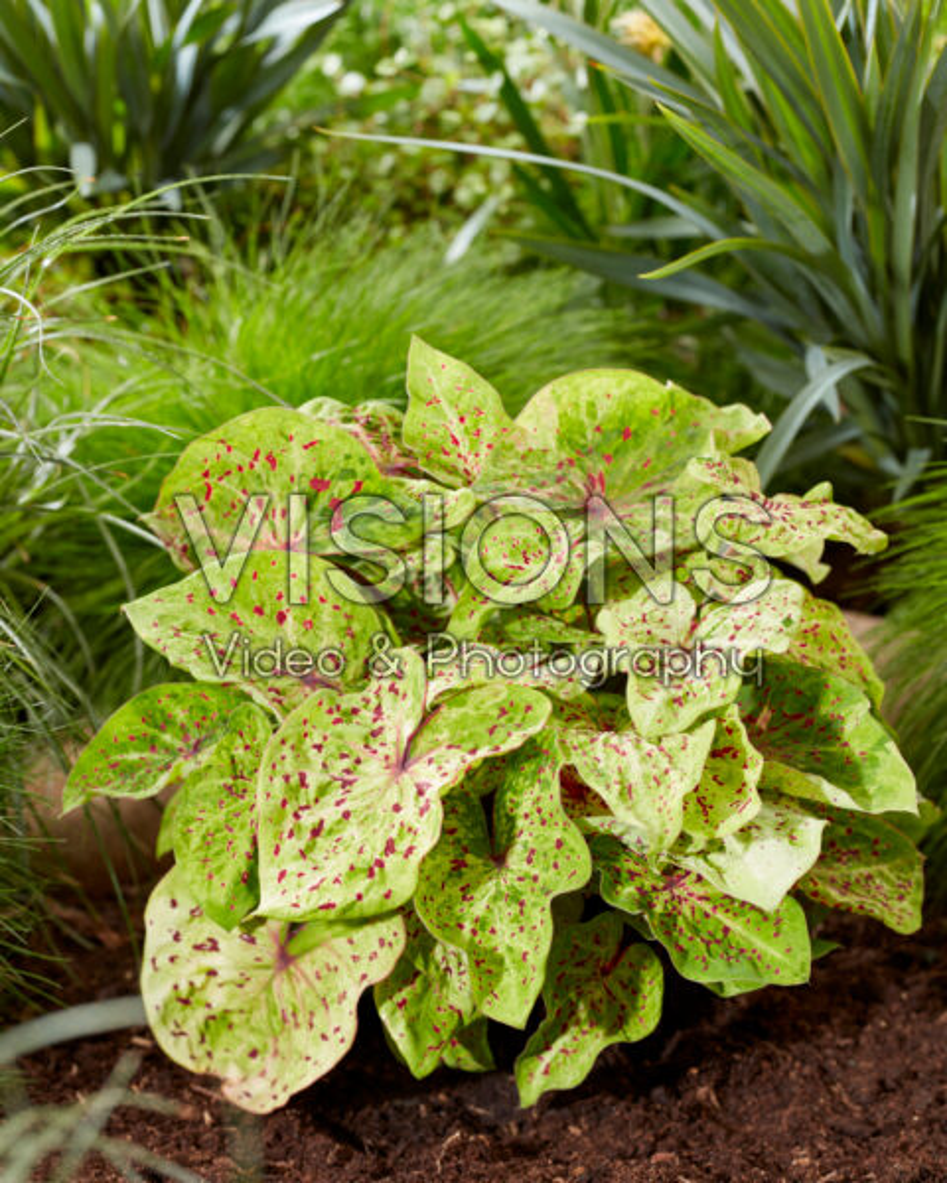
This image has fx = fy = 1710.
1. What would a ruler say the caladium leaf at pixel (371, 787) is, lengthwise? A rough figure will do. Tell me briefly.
Estimated 173 mm.
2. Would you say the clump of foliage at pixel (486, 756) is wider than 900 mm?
Nope
